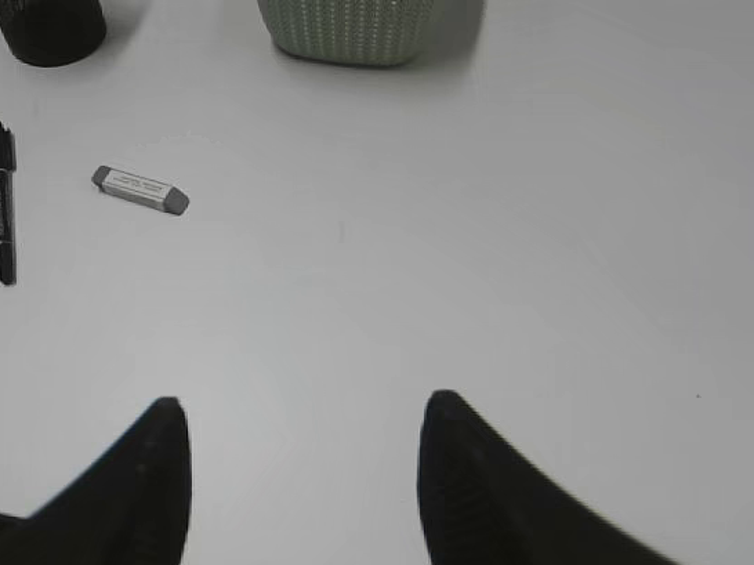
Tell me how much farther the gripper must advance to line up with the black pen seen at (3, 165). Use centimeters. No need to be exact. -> 37 cm
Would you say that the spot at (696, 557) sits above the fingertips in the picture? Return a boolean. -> false
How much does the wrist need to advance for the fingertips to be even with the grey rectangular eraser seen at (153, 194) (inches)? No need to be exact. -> 13 in
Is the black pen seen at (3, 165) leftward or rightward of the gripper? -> left
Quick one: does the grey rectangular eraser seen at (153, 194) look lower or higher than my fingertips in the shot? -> higher
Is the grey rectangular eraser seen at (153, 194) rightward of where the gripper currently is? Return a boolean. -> false
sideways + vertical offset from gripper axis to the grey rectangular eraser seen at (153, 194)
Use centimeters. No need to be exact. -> left: 10 cm, down: 4 cm
